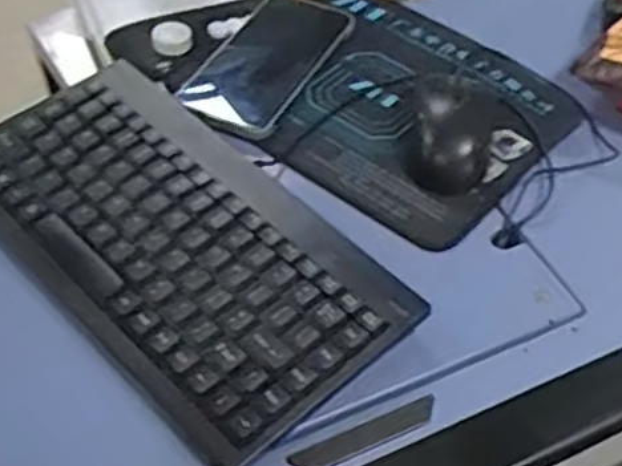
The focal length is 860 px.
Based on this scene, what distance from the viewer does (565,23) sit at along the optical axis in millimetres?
747

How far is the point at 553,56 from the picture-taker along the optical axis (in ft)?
2.436

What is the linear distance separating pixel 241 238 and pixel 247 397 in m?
0.105

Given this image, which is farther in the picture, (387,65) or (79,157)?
(387,65)

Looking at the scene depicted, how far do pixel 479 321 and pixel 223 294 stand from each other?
149mm

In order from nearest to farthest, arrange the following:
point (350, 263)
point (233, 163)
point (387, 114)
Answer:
point (350, 263) → point (233, 163) → point (387, 114)

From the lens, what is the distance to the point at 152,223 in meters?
0.512

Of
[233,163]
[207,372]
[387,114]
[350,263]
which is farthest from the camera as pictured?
[387,114]

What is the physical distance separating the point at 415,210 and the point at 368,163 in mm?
52

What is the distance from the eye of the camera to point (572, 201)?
57.4 cm

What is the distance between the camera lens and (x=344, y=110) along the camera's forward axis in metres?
0.623

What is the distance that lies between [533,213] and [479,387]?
143 millimetres

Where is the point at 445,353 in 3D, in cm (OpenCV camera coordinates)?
(7.6, 6.8, 48.3)

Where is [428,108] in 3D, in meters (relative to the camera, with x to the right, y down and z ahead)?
(0.083, -0.088, 0.606)

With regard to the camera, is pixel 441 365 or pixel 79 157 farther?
pixel 79 157

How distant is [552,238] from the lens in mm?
555

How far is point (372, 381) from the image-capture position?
46.6 centimetres

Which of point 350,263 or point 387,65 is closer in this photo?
point 350,263

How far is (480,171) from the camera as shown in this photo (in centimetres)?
58.2

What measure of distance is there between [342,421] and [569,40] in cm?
44.6

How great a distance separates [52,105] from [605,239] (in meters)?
0.370

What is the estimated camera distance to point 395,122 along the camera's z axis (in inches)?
24.19

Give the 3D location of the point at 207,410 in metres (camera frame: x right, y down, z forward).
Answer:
(-0.052, 0.089, 0.435)
